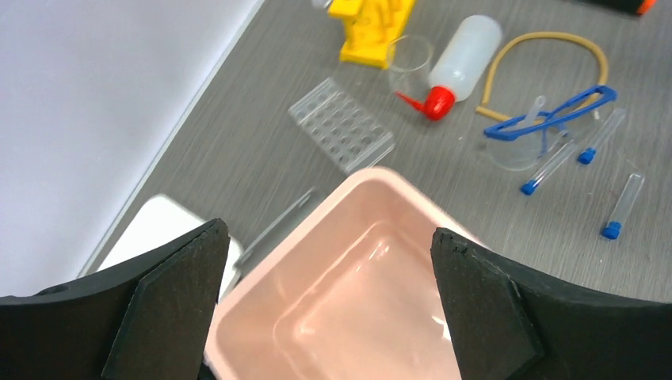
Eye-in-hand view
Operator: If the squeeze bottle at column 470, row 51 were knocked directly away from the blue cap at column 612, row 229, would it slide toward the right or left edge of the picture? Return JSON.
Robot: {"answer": "left"}
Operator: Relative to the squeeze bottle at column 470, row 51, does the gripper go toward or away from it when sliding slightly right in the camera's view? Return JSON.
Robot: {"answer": "toward"}
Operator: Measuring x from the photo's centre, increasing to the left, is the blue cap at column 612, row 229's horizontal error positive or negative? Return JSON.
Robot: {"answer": "negative"}
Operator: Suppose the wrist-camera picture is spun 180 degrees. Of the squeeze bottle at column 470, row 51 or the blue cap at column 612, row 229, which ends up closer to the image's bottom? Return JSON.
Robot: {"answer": "the squeeze bottle"}
